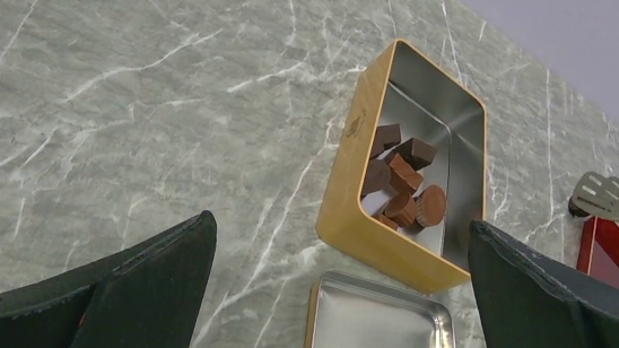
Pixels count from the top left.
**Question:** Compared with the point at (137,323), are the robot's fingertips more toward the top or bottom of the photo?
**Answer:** Top.

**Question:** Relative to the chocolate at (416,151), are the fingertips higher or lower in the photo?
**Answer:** Lower.

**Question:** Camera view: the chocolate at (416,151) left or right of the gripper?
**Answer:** Right.

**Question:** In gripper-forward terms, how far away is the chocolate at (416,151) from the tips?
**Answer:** ~16.9 centimeters.

